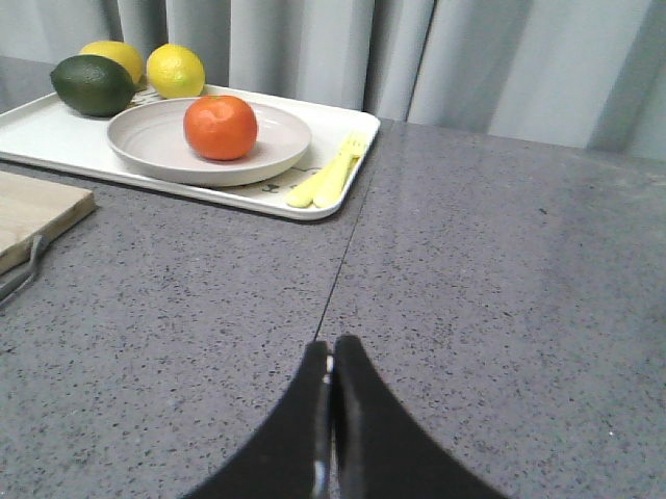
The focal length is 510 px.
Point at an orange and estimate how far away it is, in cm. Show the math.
Position in the image: (221, 127)
Edges: (184, 128), (257, 128)
Apparent size = 257 − 184 = 73 px
Real size ≈ 6.8 cm
Distance = focal length × real size ÷ apparent size = 510 × 6.8 ÷ 73 = 47.5 cm
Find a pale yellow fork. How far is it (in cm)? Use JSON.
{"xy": [331, 175], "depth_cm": 48.1}
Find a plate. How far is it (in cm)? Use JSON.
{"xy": [147, 140], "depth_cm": 53.4}
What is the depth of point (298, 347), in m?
0.302
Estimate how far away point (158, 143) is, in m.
0.527
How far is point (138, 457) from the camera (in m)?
0.238
